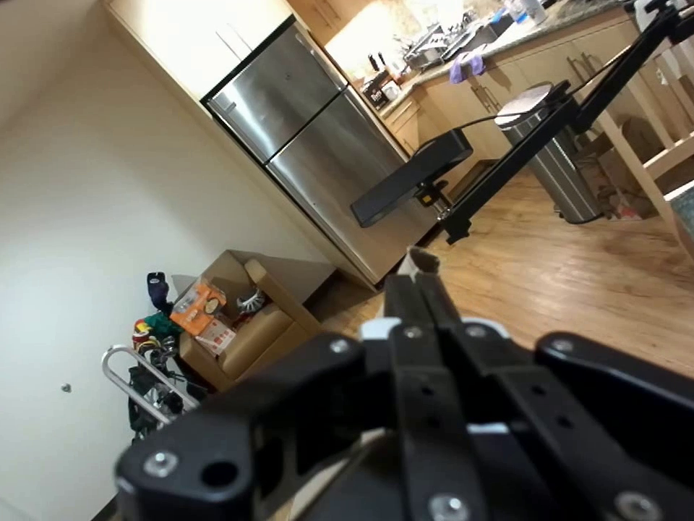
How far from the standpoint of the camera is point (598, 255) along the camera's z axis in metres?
2.46

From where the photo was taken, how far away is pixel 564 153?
2.56m

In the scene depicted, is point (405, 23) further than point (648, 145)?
Yes

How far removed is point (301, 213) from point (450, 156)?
10.399 ft

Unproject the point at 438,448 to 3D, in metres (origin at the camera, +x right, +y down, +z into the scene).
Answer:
(0.014, 0.029, 0.082)

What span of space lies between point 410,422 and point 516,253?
118.24 inches

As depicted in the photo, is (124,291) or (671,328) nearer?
(671,328)

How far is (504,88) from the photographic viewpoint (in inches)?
118.93

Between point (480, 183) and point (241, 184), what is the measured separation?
11.511 ft

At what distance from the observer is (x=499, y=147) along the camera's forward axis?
12.150 feet

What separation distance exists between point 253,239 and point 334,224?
758 mm

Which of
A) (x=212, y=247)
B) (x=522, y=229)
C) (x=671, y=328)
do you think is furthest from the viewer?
(x=212, y=247)

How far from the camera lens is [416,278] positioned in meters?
0.17

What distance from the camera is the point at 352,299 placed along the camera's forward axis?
159.39 inches

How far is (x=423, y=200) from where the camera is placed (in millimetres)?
722

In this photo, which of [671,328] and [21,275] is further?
[21,275]

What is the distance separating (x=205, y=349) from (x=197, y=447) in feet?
12.47

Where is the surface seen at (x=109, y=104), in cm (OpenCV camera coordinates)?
(-168.8, -110.7, 369.3)

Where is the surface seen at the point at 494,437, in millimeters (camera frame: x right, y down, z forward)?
(26, 32, 97)

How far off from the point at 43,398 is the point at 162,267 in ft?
4.23

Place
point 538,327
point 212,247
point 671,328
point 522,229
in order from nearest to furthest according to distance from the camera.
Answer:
point 671,328, point 538,327, point 522,229, point 212,247

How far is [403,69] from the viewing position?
4.00m

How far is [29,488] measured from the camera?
3.86 m
